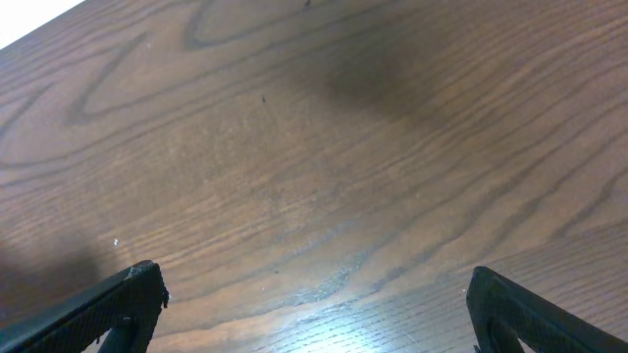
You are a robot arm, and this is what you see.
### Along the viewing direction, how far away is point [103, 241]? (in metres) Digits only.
0.285

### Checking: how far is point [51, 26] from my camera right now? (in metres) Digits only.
0.314

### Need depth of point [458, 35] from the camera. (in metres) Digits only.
0.235

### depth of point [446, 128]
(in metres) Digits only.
0.232

